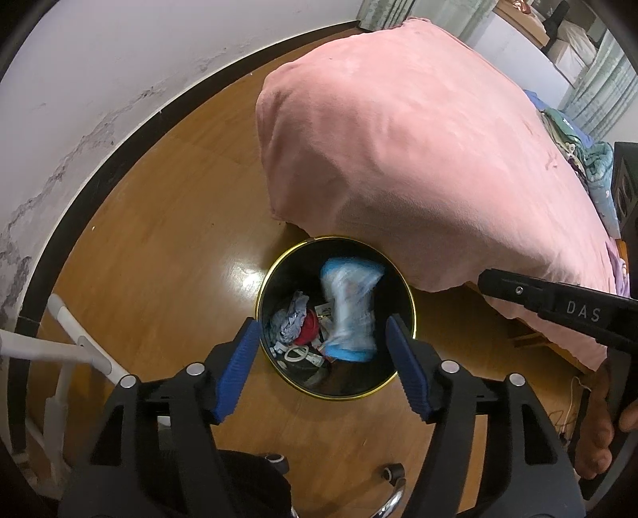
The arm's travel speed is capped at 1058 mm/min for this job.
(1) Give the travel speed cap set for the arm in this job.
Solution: 1058 mm/min
(2) Quick check: how far is the wooden floor at x=160, y=246 from pixel x=230, y=258? Report lengths in inches.
Solution: 8.1 in
(3) Checking: how far is the pink-covered bed at x=398, y=138 from my camera right now? Report lengths in inches.
Solution: 10.8 in
(4) Which one is more in the foreground, pixel x=317, y=49 or pixel x=153, y=375?
Solution: pixel x=317, y=49
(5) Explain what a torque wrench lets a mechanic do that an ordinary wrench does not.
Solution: It lets the mechanic tighten a fastener to a specific torque.
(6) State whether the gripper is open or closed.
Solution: The gripper is open.
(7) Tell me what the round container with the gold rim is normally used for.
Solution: Holding rubbish
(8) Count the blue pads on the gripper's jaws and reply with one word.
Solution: Two
(9) In terms of depth, which comes first from the camera: pixel x=451, y=318 or the wooden floor at x=160, y=246?
Solution: the wooden floor at x=160, y=246
